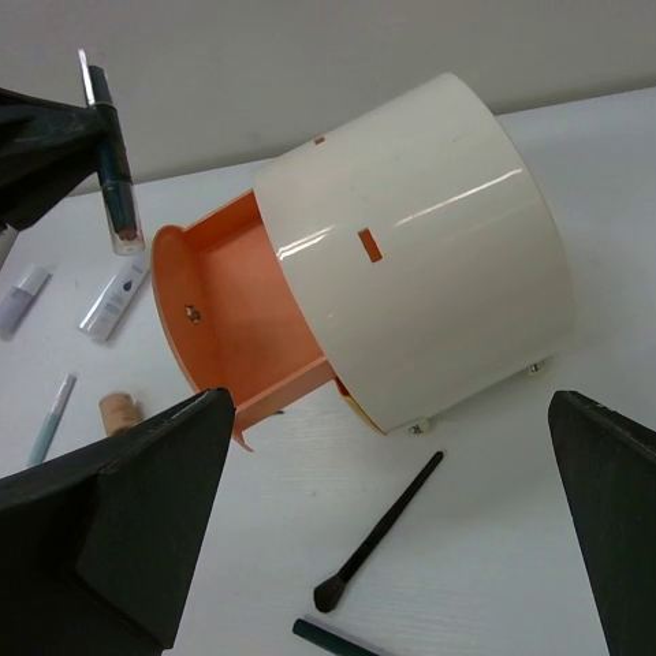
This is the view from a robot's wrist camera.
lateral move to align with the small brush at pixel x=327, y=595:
Left 5.3 cm.
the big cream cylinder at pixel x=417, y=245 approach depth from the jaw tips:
17.1 cm.
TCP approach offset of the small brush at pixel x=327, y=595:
4.6 cm.
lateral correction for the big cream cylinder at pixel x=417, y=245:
Right.
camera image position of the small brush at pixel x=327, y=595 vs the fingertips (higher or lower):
Lower.
